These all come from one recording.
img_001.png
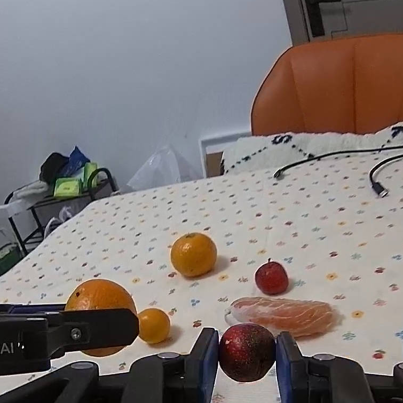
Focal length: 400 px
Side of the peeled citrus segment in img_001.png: right.
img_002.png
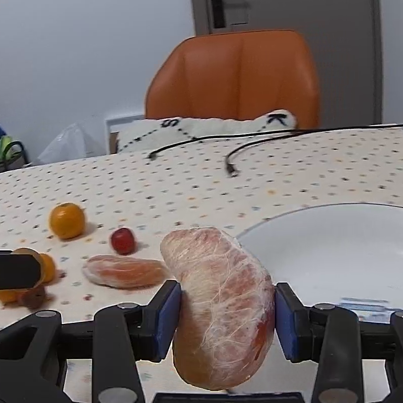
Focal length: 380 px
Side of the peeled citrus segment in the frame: left.
